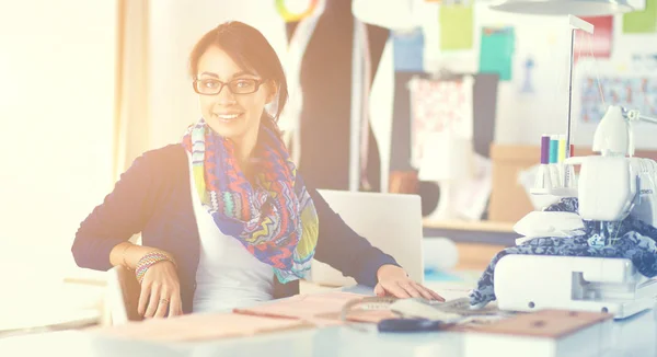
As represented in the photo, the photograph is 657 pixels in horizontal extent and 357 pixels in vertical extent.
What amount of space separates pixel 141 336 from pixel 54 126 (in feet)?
13.4

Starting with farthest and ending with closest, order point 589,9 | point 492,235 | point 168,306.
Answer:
point 492,235, point 589,9, point 168,306

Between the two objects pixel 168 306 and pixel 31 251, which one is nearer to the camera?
pixel 168 306

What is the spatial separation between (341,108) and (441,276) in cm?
131

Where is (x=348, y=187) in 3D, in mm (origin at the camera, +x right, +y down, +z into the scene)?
(113, 52, 5383)

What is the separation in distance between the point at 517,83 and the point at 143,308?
3673mm

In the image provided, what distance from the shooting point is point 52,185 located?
5.25 m

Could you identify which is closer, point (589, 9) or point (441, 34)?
point (589, 9)

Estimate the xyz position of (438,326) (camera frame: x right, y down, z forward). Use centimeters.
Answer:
(19, 25, 163)

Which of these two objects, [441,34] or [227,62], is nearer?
[227,62]

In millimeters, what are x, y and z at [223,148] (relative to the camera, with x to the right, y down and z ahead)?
(-233, -67, 2160)

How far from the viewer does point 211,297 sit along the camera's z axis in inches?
83.0

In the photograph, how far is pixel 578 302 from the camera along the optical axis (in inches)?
74.4

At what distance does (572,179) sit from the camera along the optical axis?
2.12 metres

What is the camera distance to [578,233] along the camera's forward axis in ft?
6.68

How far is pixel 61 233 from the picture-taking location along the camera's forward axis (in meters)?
5.26

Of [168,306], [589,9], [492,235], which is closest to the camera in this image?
[168,306]

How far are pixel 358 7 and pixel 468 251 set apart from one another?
1323mm

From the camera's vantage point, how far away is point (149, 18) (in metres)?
5.87

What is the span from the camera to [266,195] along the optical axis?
2193mm

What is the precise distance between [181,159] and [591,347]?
1.02 meters

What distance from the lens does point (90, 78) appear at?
5504 mm

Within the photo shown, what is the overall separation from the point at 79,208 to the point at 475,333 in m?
4.19
